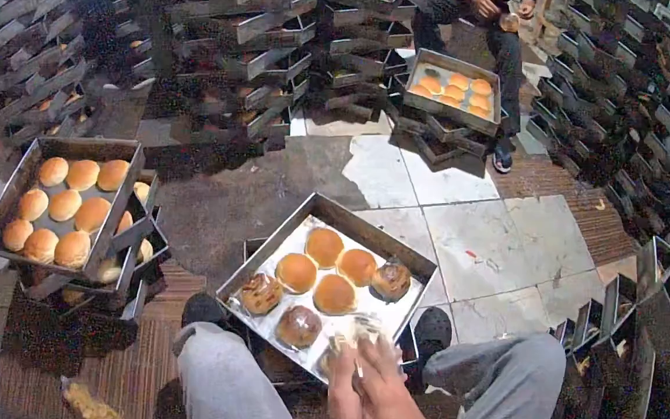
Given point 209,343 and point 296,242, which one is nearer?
point 209,343

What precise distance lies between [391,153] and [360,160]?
147mm

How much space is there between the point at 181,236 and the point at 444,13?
62.78 inches

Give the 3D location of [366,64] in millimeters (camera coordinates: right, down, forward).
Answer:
(146, -593, 1399)

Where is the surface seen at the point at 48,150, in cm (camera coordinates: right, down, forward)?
(-83.7, -17.3, 80.3)

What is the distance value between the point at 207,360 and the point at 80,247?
0.479m

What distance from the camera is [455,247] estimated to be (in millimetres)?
1248

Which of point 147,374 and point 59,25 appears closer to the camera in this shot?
point 147,374

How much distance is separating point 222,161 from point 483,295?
3.544 ft

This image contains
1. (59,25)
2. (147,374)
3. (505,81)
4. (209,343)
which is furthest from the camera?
(505,81)

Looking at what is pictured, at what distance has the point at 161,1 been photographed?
109.2cm

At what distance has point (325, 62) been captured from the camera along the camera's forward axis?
4.284 ft

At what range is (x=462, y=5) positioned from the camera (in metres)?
1.506

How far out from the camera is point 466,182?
55.81 inches

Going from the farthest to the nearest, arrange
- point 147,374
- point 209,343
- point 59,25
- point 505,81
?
point 505,81 > point 59,25 > point 147,374 > point 209,343

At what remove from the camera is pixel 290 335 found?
0.784 metres

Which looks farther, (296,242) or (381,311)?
(296,242)

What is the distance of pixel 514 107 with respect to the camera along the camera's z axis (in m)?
1.472

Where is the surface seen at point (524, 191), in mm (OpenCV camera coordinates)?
(843, -70, 1418)

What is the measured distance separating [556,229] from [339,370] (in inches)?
50.13

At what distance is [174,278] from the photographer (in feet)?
3.521

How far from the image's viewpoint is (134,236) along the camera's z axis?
0.861m

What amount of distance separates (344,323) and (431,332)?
22.52 inches
